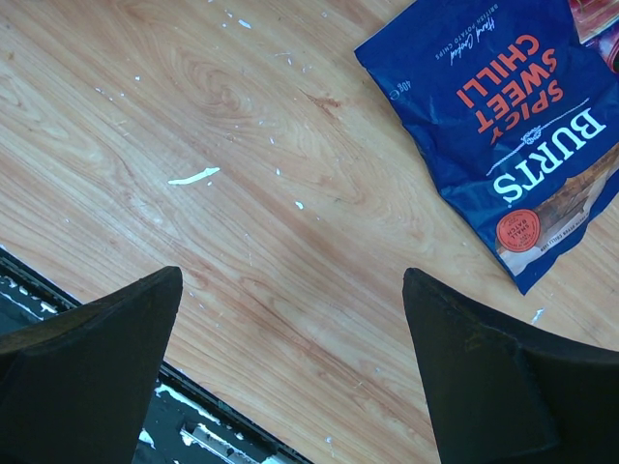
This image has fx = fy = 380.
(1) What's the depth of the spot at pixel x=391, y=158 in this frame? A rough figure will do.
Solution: 26 centimetres
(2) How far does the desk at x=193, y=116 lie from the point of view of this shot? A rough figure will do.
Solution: 25 centimetres
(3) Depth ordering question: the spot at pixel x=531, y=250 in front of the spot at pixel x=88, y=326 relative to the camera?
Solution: no
